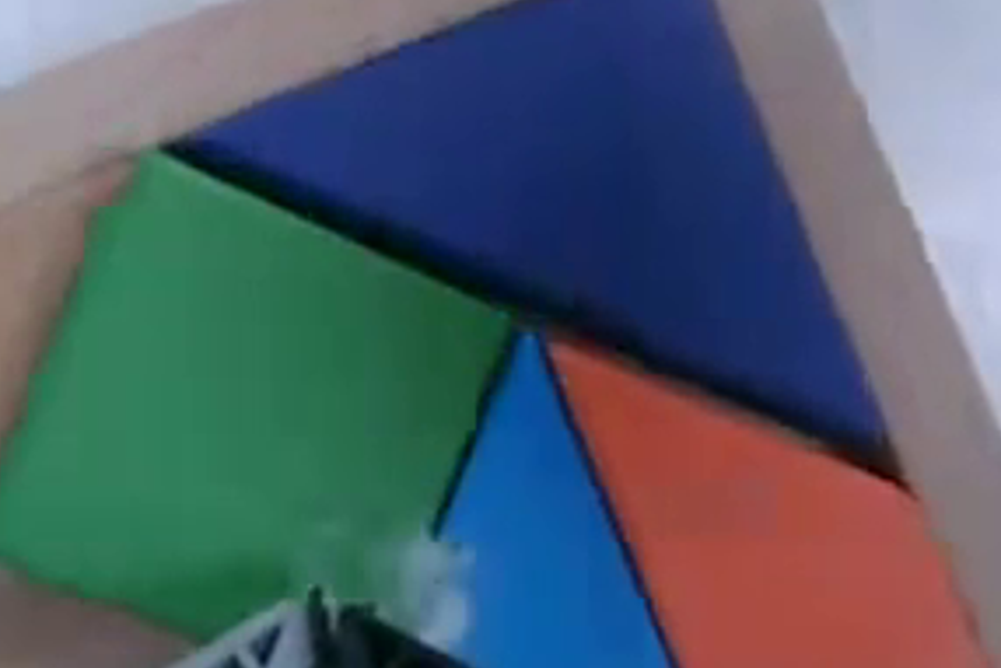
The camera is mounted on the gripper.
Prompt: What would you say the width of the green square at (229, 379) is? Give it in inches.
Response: 1.4 inches

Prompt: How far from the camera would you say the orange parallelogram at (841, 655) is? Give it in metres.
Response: About 0.138 metres from the camera.

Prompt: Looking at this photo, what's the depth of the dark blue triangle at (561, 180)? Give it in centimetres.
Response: 14.0 centimetres, roughly.

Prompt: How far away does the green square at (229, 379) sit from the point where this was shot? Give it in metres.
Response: Roughly 0.138 metres from the viewpoint.

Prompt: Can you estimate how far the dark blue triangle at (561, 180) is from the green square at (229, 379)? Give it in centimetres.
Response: Roughly 3.4 centimetres.

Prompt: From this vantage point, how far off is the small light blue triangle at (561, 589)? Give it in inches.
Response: The camera is 5.4 inches from the small light blue triangle at (561, 589).

